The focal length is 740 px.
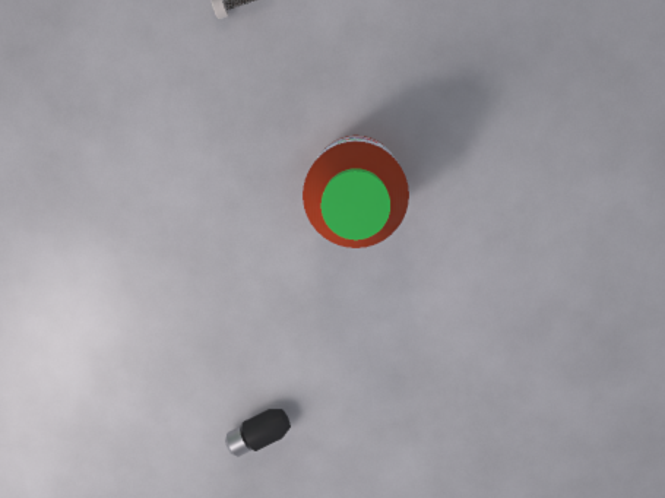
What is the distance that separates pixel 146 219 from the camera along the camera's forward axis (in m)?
0.441

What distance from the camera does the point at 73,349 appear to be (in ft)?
1.504

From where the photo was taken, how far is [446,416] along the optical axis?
45.9 cm

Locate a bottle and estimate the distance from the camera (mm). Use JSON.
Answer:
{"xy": [355, 193], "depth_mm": 320}

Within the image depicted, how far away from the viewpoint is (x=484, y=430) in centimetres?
46.0

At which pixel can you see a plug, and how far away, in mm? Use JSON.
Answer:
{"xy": [257, 433], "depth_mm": 444}

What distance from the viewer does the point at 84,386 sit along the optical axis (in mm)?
463

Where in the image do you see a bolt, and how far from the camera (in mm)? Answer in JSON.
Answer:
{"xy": [238, 0], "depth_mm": 408}

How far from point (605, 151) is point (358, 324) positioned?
176 mm

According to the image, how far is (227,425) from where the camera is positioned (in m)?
0.465

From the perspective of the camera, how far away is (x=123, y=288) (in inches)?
17.71

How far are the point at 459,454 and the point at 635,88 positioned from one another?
0.243 meters

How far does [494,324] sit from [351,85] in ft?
0.544

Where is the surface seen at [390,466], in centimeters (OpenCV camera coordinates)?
(3.7, 13.6, 46.7)

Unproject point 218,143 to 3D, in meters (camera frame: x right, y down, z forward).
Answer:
(-0.066, -0.061, 0.431)

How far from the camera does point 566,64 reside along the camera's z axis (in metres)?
0.416
